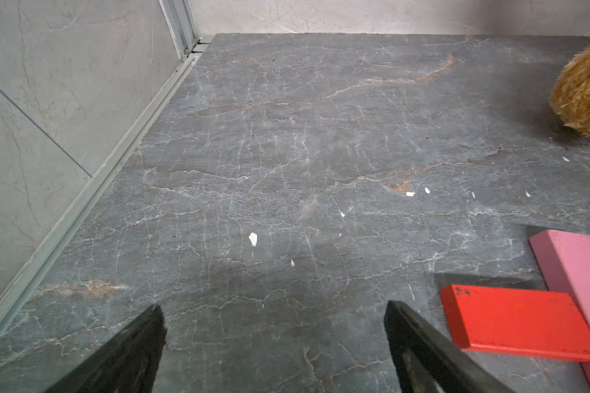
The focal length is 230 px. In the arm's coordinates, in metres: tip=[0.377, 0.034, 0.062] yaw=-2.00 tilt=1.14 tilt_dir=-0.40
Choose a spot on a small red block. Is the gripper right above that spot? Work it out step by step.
Small red block: pixel (509, 321)
Going straight down, the gripper lands at: (281, 340)
Offset right in the picture ≈ 0.124 m
Offset up in the picture ≈ 0.005 m
Picture right, in the arm's axes = (cos(yaw), sin(yaw)) = (cos(-2.00), sin(-2.00)) = (-0.416, -0.909)
Picture up, in the arm's axes = (-sin(yaw), cos(yaw)) = (0.909, -0.416)
Move = offset right × picture right + offset up × picture up = 0.124 × (-0.416, -0.909) + 0.005 × (0.909, -0.416) = (-0.047, -0.115) m
New position = tip + move = (0.377, 0.034) + (-0.047, -0.115) = (0.330, -0.081) m
Length of the move = √((-0.047)² + (-0.115)²) = 0.124 m
Lined up (within 0.02 m)? 0.124 ≥ 0.02, so no
